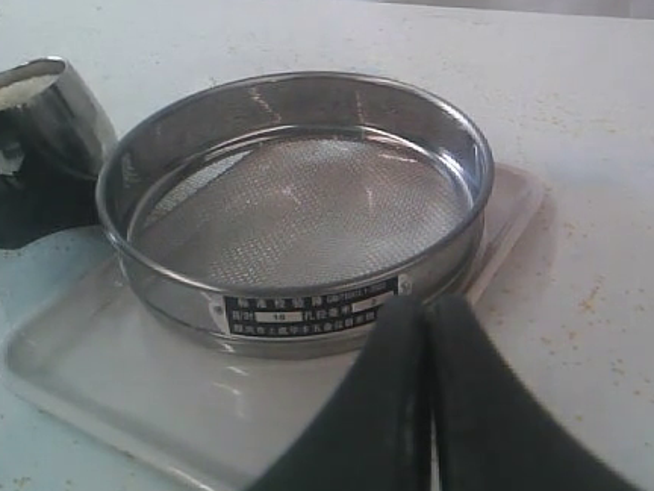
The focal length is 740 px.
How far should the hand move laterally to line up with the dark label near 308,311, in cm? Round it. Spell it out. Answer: four centimetres to the left
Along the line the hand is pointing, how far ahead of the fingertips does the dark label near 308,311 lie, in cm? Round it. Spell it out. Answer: eighteen centimetres
